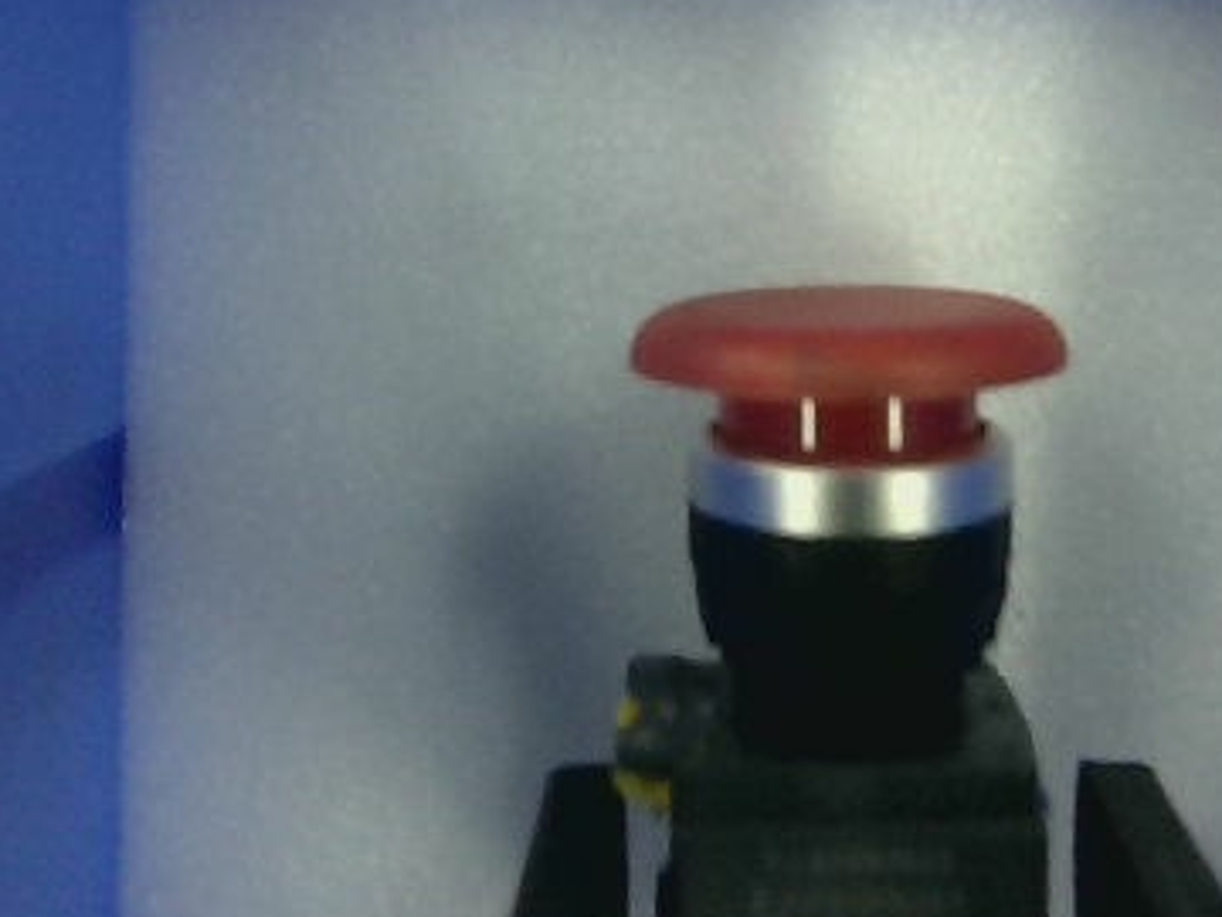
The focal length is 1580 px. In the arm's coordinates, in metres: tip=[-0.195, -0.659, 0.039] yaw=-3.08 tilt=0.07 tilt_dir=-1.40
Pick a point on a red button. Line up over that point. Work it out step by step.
Red button: pixel (850, 371)
Where the gripper would land: (849, 857)
Gap right in the picture ≈ -0.001 m
Gap up in the picture ≈ 0.052 m
Picture right, in the arm's axes = (cos(yaw), sin(yaw)) = (cos(-3.08), sin(-3.08)) = (-0.998, -0.062)
Picture up, in the arm's axes = (-sin(yaw), cos(yaw)) = (0.062, -0.998)
Move = gap right × picture right + gap up × picture up = -0.001 × (-0.998, -0.062) + 0.052 × (0.062, -0.998) = (0.004, -0.052) m
New position = tip + move = (-0.195, -0.659) + (0.004, -0.052) = (-0.191, -0.711) m
Length of the move = √(0.004² + (-0.052)²) = 0.052 m
Already lined up (within 0.02 m)? 0.052 ≥ 0.02, so no
